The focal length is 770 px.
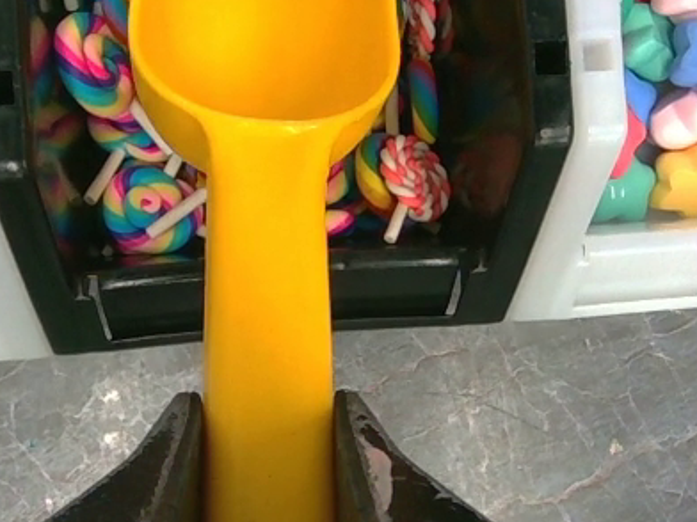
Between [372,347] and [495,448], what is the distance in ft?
0.16

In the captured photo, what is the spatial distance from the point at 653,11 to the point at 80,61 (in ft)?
0.53

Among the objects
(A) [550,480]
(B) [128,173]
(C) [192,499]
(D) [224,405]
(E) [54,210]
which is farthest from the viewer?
(A) [550,480]

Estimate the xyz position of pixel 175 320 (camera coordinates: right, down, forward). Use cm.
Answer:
(-4.4, 1.5, 19.0)

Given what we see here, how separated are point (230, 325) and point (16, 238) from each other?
5.8cm

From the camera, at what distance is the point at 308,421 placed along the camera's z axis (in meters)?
0.13

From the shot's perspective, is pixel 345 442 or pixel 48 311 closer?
pixel 345 442

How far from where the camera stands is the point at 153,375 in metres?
0.22

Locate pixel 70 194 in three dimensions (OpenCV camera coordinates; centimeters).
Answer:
(-6.5, -1.5, 17.6)

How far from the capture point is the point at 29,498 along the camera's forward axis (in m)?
0.22

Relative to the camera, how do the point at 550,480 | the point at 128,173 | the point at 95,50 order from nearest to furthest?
the point at 95,50, the point at 128,173, the point at 550,480

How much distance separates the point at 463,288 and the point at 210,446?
91 mm

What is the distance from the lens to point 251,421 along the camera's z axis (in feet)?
0.41

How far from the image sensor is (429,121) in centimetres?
21.2

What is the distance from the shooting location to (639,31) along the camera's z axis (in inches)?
9.09

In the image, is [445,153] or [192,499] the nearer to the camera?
[192,499]

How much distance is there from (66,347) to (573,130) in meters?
0.13

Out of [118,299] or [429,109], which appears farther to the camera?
[429,109]

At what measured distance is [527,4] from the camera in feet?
0.54

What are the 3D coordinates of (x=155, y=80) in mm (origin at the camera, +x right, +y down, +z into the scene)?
(-40, -37, 157)

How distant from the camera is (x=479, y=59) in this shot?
189 millimetres

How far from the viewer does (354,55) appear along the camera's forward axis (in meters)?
0.17

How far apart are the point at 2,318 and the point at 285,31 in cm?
9.5
